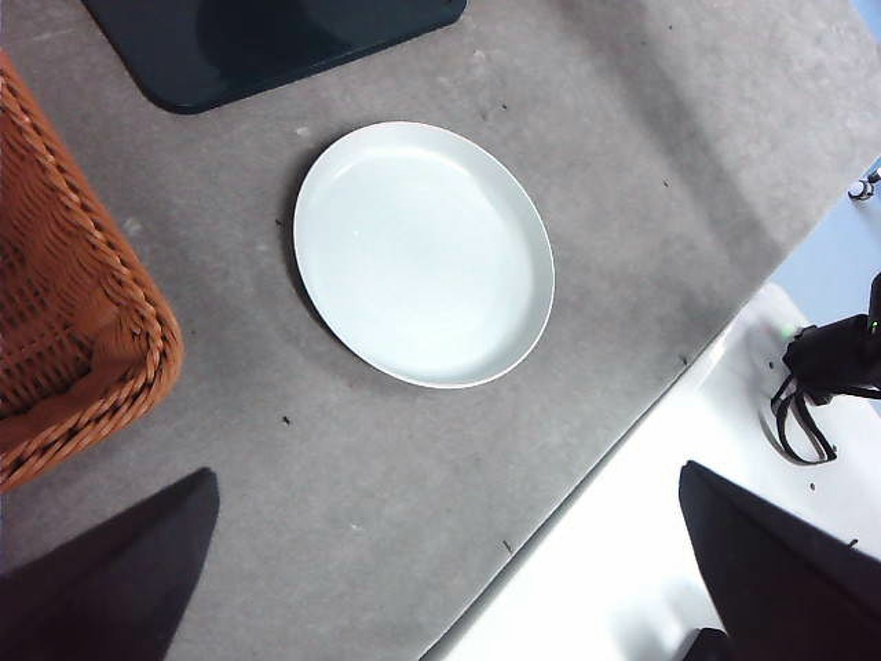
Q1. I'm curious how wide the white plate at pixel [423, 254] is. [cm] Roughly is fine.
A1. Something like 19 cm.

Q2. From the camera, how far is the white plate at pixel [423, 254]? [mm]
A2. 422 mm.

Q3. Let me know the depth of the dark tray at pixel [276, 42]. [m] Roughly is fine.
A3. It's 0.41 m away.

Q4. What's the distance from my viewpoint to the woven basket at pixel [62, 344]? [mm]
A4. Maybe 311 mm.

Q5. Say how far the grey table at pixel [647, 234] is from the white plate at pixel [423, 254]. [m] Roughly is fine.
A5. They're about 0.21 m apart.

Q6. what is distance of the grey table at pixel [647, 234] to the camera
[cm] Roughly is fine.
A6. The grey table at pixel [647, 234] sits about 53 cm away.

